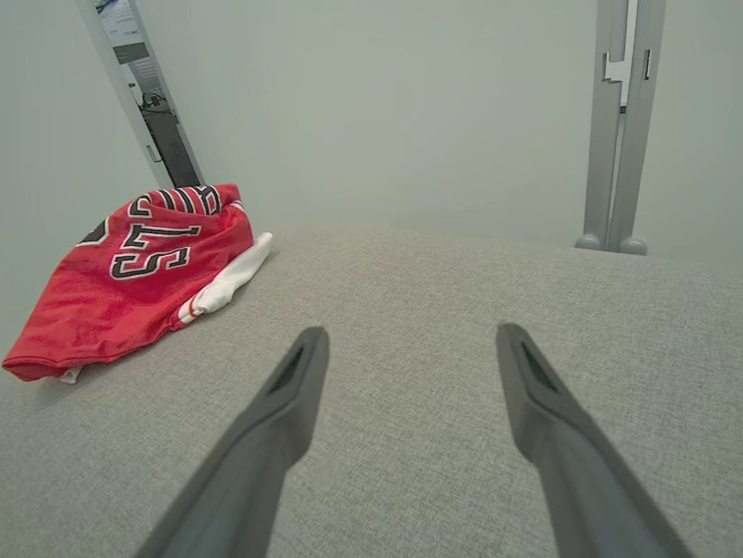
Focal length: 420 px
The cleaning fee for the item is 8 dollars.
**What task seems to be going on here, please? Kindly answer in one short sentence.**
The gripper seems to be getting ready to pick up or fold the red cloth item.

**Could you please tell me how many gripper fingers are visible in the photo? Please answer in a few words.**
Two gripper fingers.

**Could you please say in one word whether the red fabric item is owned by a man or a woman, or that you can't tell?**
Unknown

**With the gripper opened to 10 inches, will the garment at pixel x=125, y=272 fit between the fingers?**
yes

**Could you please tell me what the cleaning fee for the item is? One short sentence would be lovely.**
The cleaning fee is 8 dollars.

